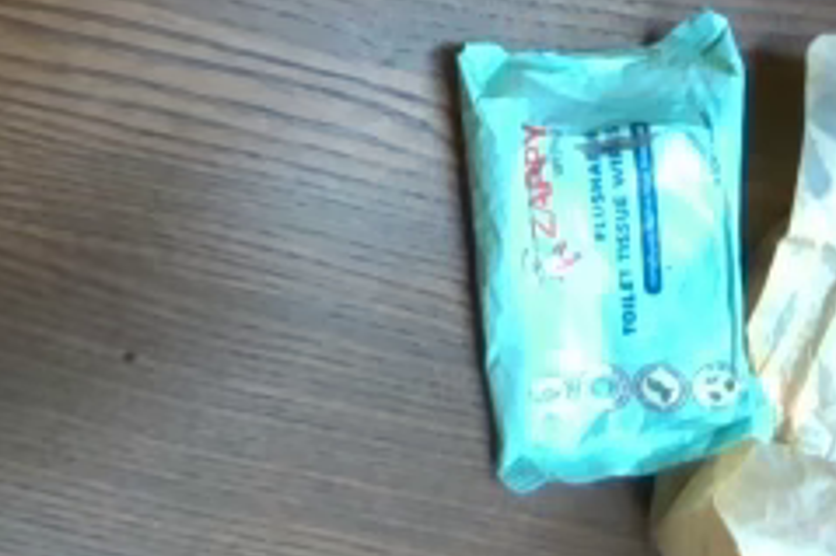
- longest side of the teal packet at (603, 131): 119 millimeters
